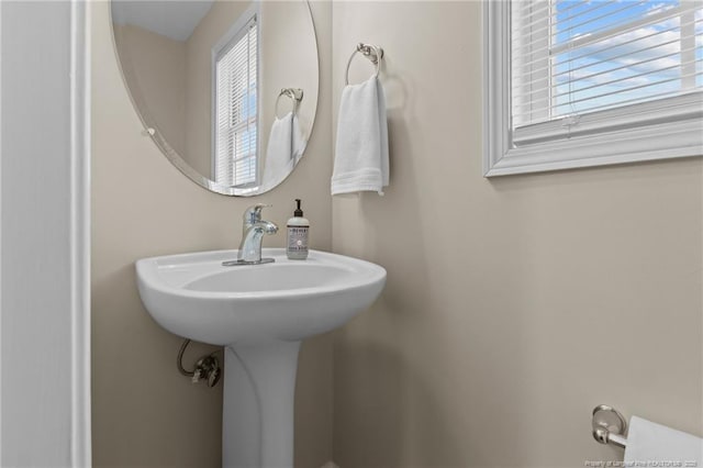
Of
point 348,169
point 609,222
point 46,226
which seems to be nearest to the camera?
point 46,226

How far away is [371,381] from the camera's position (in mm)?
1286

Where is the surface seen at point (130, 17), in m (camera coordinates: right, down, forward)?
(-0.62, -0.61, 1.04)

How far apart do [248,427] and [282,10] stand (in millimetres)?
1384

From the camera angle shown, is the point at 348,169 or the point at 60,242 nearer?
the point at 60,242

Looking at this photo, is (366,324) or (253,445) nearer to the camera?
(253,445)

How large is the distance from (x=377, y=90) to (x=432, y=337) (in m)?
0.78

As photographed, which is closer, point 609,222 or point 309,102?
point 609,222

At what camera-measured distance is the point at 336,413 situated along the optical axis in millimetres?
1441

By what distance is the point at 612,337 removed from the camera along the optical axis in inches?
29.9

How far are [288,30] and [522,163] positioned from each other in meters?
0.98

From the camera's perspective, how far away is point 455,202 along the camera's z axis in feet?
3.41

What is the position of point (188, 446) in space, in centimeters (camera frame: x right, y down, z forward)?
(-50, 65, 113)

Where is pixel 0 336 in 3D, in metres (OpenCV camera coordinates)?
(-0.20, 0.06, 0.21)

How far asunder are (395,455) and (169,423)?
708 millimetres

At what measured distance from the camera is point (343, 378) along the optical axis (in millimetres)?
1412

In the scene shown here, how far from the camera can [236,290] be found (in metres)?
1.04

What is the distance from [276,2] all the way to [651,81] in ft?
3.83

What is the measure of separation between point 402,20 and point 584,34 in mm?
552

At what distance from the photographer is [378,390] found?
126 cm

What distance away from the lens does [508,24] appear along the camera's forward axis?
3.06 ft

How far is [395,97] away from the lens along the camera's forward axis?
1211 mm

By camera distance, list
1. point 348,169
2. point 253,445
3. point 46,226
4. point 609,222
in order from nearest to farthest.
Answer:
point 46,226, point 609,222, point 253,445, point 348,169
